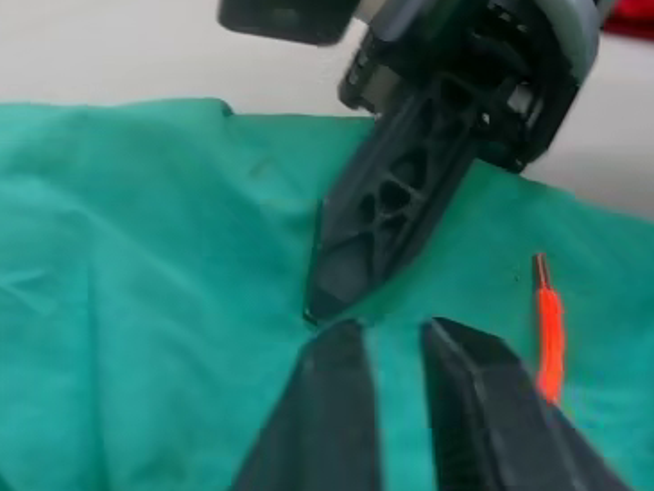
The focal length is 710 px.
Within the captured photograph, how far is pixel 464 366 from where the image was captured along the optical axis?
0.253 feet

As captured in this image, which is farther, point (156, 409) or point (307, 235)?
point (307, 235)

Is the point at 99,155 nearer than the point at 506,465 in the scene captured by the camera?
No

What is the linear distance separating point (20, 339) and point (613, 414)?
5.29 inches

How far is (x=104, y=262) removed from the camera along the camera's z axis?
151 mm

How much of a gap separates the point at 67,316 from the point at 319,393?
8.5 cm

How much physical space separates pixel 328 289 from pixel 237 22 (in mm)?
91

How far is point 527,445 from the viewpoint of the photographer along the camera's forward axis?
0.220 ft

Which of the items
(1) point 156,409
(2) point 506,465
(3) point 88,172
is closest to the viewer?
(2) point 506,465

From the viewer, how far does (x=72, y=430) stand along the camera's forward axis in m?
0.122

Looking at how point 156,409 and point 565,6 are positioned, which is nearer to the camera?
point 156,409

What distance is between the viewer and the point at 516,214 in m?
0.202

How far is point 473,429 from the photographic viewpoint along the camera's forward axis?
69 millimetres

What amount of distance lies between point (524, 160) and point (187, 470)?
137 mm

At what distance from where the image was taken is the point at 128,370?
0.444 feet

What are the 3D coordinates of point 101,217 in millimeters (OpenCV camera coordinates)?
(-52, -6, 161)

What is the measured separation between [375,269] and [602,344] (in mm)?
64

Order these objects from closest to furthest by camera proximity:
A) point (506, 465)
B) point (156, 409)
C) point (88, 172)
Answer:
1. point (506, 465)
2. point (156, 409)
3. point (88, 172)

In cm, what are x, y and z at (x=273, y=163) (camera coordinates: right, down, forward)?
(-1.4, -2.1, 18.9)

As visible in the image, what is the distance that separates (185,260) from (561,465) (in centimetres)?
11.8

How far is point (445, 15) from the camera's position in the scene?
0.187 metres

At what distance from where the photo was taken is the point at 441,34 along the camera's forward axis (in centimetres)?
19.0

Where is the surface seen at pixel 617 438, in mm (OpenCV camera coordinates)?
(67, 45, 162)
